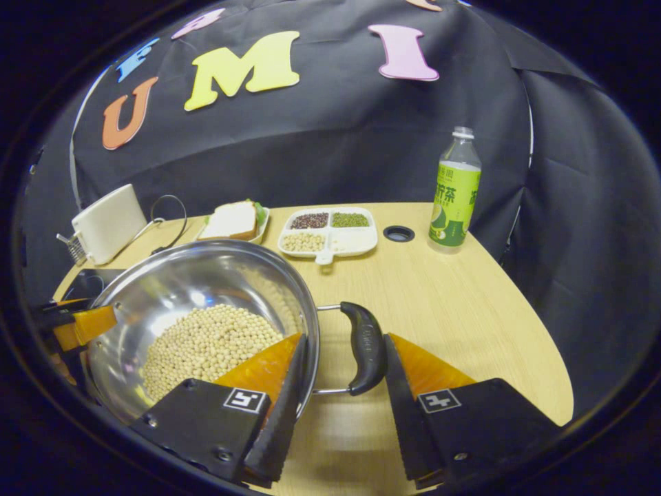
Distance from camera to the divided tray located at (330, 233): does it exceed 80cm?
no
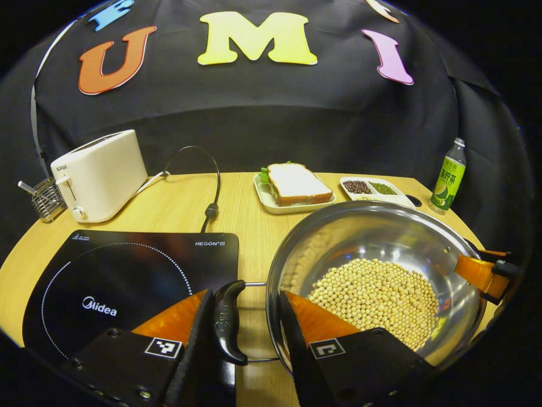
Distance from camera to the cooktop located at (130, 276): does it exceed 6cm?
yes
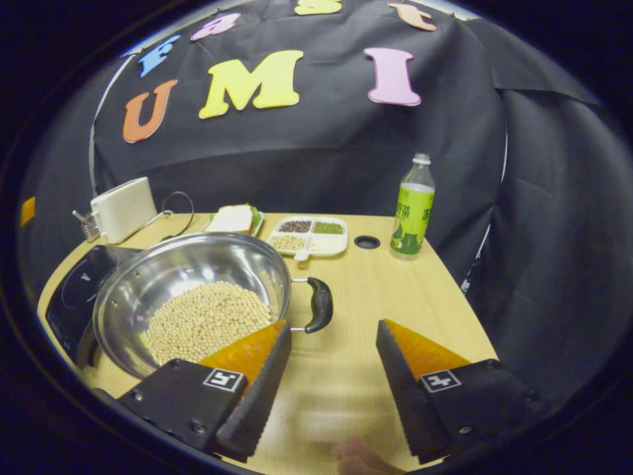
Distance from camera to the spot at (351, 156): does it exceed 100cm?
no
